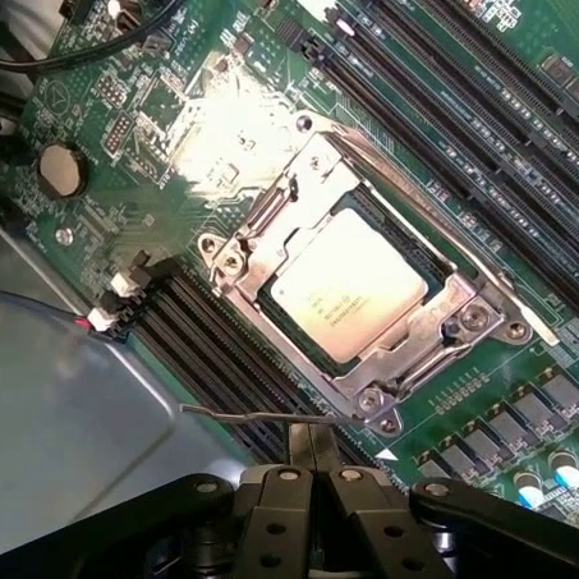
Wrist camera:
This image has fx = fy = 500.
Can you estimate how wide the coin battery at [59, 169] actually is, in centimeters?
Roughly 2.3 centimeters.
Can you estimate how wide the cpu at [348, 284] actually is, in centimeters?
Roughly 4.2 centimeters.
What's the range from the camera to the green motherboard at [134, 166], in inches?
7.6 inches.
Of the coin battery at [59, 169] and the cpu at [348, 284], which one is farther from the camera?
The coin battery is the farther one.
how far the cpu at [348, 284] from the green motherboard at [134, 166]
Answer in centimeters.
About 9.4 centimeters, straight-line.
